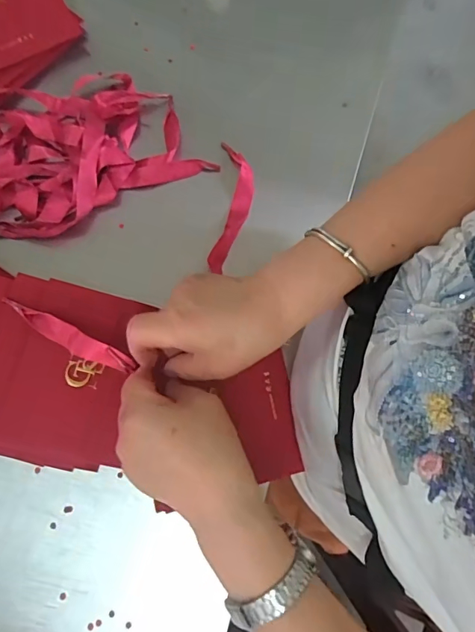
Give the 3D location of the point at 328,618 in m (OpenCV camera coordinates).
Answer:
(0.049, 0.162, 0.260)

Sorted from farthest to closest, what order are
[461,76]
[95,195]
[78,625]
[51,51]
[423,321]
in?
[461,76], [51,51], [95,195], [78,625], [423,321]

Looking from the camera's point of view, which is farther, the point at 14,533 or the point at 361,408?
the point at 14,533

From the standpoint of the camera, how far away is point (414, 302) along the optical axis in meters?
0.282

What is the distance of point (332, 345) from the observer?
1.148 ft

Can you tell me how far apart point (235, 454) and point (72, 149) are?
34.3 centimetres

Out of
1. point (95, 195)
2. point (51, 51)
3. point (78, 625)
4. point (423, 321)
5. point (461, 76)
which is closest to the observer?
point (423, 321)

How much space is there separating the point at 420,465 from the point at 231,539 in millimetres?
113

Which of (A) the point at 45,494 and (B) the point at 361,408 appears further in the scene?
(A) the point at 45,494

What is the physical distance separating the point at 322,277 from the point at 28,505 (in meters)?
0.319

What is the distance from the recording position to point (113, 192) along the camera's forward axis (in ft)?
1.458

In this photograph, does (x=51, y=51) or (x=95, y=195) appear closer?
(x=95, y=195)

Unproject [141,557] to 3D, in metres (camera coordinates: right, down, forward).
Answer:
(-0.083, 0.203, 0.393)

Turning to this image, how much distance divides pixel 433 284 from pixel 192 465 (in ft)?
0.603

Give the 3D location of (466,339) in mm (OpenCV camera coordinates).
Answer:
(125, 12, 253)

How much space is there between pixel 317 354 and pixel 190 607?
0.233 metres

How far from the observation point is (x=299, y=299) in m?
0.309

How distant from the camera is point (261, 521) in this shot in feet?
0.879

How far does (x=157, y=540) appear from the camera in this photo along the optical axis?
39.6cm

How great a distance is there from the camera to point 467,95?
149.1 cm

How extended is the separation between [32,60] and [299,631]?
58.3 cm

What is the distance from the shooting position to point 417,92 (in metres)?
1.488

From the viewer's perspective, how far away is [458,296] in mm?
267
